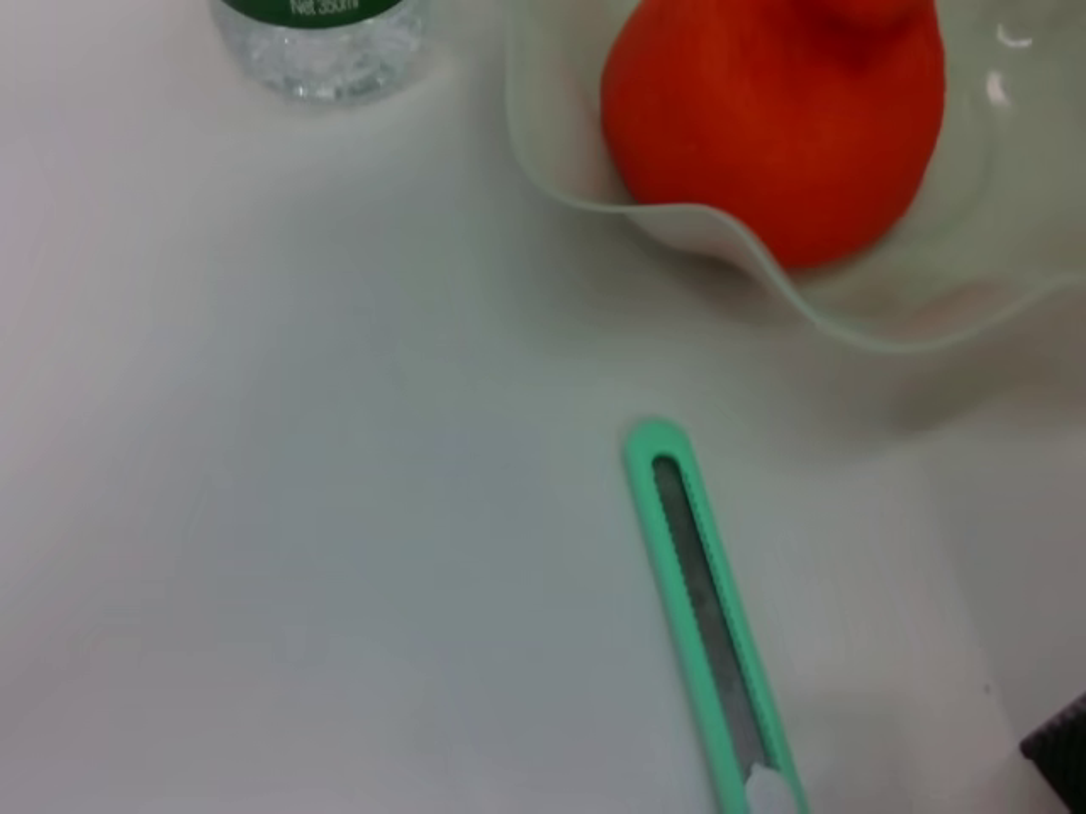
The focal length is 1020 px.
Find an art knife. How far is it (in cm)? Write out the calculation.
Pixel: (706, 628)
Edge pixels: (670, 632), (743, 611)
Span in the image = √((743 − 670)² + (632 − 611)²) = 76 px
Actual span ≈ 1.6 cm
Depth = focal length × actual span / span in the image = 1020 × 1.6 / 76 = 21.5 cm
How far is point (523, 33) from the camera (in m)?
0.246
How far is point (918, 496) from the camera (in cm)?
24.0
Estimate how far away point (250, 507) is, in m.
0.228
